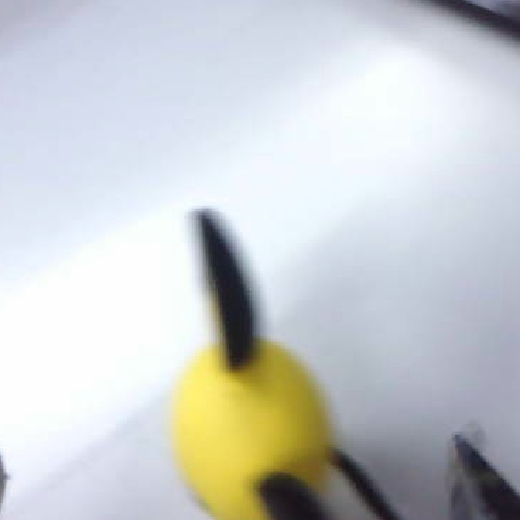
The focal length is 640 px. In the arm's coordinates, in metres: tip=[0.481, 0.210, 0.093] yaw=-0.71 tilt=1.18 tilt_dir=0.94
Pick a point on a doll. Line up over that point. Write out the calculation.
Doll: pixel (247, 426)
Going straight down, the gripper lands at: (245, 470)
Offset right in the image ~ 0.001 m
Offset up in the image ~ 0.007 m
Image right, in the arm's axes = (cos(yaw), sin(yaw)) = (cos(-0.71), sin(-0.71)) = (0.758, -0.652)
Image up, in the arm's axes = (-sin(yaw), cos(yaw)) = (0.652, 0.758)
Move = offset right * image right + offset up * image up = 0.001 * (0.758, -0.652) + 0.007 * (0.652, 0.758) = (0.005, 0.005) m
New position = tip + move = (0.481, 0.210) + (0.005, 0.005) = (0.486, 0.215) m
Length of the move = sqrt(0.005**2 + 0.005**2) = 0.007 m
Already lined up (within 0.02 m)? 0.007 < 0.02, so yes
